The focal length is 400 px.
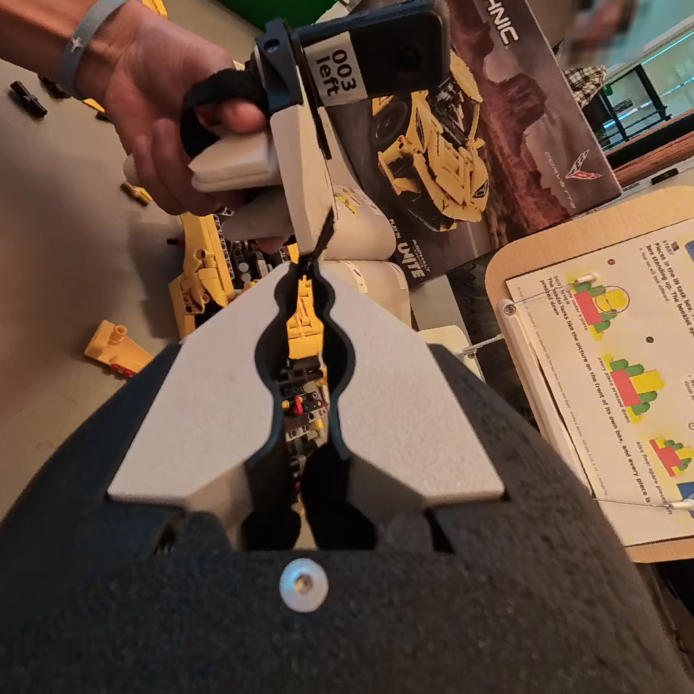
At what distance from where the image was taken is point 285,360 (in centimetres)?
10.8

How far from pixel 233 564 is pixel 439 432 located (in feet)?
0.136

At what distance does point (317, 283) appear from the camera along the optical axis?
0.124 m

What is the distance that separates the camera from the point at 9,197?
0.750 ft

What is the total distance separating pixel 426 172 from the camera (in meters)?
0.523

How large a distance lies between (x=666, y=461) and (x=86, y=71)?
0.572m

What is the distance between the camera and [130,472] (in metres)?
0.066

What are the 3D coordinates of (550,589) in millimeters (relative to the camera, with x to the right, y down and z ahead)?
(26, 31, 59)

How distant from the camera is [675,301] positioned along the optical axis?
16.94 inches

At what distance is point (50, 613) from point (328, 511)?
1.012 feet

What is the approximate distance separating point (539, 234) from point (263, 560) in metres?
0.498

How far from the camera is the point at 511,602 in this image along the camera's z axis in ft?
0.175

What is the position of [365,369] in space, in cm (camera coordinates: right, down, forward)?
(0.4, 0.4, 9.0)

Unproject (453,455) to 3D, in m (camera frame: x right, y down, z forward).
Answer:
(0.018, 0.018, 0.074)

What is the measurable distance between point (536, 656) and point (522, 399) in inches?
81.97

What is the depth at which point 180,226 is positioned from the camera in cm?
32.2

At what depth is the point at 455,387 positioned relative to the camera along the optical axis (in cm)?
8.7

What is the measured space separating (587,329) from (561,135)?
214 mm
